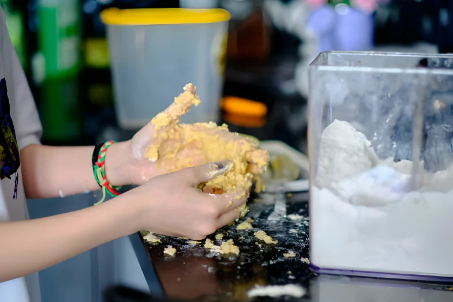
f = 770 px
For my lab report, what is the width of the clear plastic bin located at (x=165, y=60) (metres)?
approx. 0.21 m
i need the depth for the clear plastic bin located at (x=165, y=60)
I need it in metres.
approx. 1.34 m
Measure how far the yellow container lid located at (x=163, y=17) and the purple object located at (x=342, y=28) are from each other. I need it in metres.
approx. 0.33 m
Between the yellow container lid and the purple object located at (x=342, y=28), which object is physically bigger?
the yellow container lid
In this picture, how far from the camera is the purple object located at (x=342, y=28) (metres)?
approx. 1.41 m
